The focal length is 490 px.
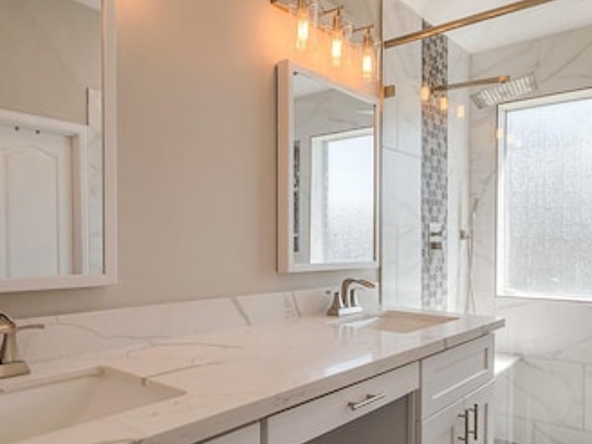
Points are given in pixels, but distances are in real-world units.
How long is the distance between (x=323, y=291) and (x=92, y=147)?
1034 mm

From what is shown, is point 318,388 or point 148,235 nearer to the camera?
point 318,388

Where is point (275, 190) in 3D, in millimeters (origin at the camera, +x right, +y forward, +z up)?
(-67, 1773, 118)

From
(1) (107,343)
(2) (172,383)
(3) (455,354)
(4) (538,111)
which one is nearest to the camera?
(2) (172,383)

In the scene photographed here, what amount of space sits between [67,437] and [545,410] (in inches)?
88.8

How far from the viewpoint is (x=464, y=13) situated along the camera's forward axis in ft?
8.23

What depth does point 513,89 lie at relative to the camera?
7.53ft

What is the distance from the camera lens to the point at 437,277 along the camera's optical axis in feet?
8.20

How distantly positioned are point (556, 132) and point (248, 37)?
1.55 metres

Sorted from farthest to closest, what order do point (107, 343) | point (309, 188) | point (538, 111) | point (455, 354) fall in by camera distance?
point (538, 111)
point (309, 188)
point (455, 354)
point (107, 343)

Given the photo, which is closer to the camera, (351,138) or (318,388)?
(318,388)

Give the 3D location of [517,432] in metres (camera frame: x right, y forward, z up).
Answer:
(1.06, 2.27, -1.00)

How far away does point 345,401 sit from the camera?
1.15 metres

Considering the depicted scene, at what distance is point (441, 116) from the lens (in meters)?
2.46

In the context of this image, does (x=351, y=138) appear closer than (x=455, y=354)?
No

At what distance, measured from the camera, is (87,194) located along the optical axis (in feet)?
4.18

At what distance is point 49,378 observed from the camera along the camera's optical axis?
1.10 m

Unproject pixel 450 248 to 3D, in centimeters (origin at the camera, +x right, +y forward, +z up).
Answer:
(82, 251, -13)

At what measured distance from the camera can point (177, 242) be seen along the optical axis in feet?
4.85

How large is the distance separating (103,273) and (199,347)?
31cm

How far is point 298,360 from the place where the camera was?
123 cm

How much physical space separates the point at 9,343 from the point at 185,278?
49 cm

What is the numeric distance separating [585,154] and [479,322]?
3.44ft
